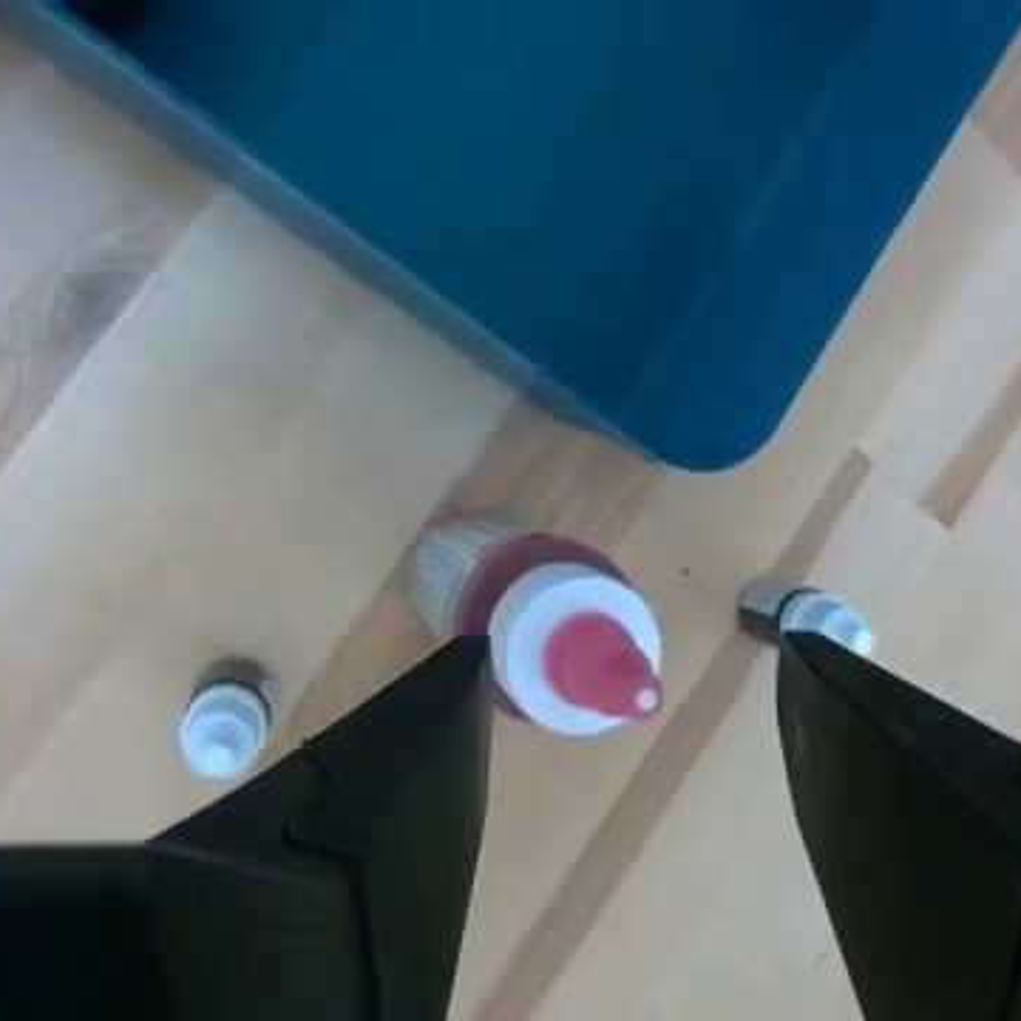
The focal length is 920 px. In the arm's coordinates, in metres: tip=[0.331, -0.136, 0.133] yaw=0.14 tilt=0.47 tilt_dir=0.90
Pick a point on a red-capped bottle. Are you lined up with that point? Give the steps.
Red-capped bottle: pixel (560, 639)
Where the gripper would land: (534, 630)
Gap right in the image: about 0.003 m
Gap up in the image: about -0.001 m
Image right, in the arm's axes = (cos(yaw), sin(yaw)) = (cos(0.14), sin(0.14)) = (0.990, 0.140)
Image up, in the arm's axes = (-sin(yaw), cos(yaw)) = (-0.140, 0.990)
Move = gap right * image right + gap up * image up = 0.003 * (0.990, 0.140) + (-0.001) * (-0.140, 0.990) = (0.003, -0.001) m
New position = tip + move = (0.331, -0.136) + (0.003, -0.001) = (0.334, -0.137) m
Distance to move = sqrt(0.003^2 + (-0.001)^2) = 0.003 m
Lined up (within 0.02 m)? 0.003 < 0.02, so yes
